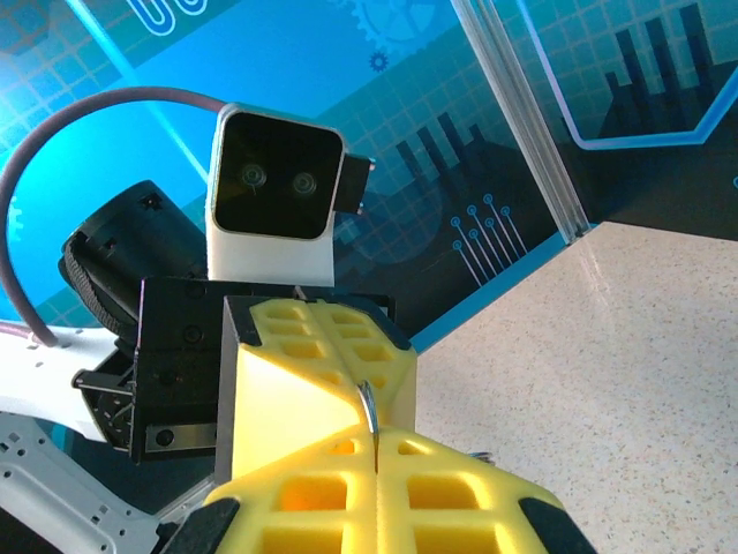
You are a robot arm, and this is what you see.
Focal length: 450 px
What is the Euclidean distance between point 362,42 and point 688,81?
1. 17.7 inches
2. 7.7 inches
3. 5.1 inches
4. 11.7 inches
1
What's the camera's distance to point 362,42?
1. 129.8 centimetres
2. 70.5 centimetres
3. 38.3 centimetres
2
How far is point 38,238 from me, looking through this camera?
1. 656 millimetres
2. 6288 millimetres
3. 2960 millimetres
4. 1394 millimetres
1
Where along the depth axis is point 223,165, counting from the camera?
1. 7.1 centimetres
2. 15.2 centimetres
2
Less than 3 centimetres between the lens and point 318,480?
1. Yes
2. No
2
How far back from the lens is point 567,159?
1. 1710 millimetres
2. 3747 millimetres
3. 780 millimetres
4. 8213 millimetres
3
